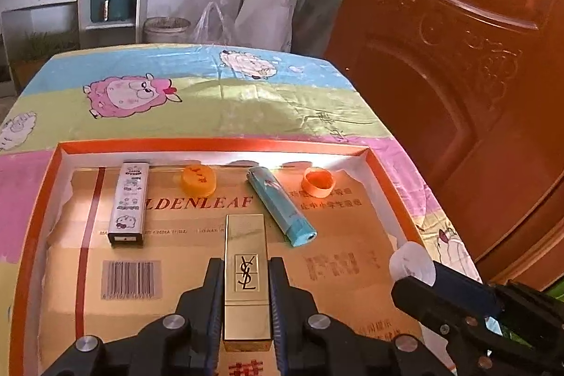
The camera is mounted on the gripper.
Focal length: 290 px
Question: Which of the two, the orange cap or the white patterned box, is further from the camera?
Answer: the orange cap

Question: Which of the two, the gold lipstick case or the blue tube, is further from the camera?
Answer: the blue tube

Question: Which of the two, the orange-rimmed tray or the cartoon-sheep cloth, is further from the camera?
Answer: the cartoon-sheep cloth

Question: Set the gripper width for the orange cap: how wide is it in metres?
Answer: approx. 0.031 metres

